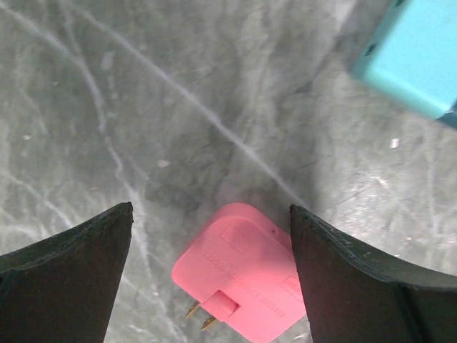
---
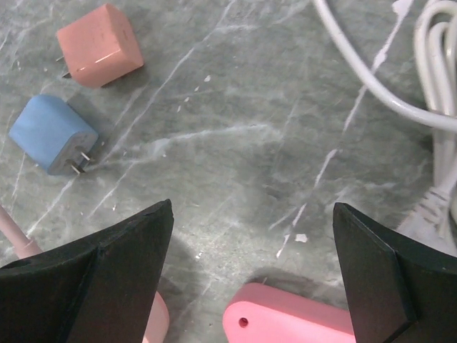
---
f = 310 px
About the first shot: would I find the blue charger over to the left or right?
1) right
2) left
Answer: 1) right
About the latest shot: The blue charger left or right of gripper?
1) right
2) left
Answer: 2) left
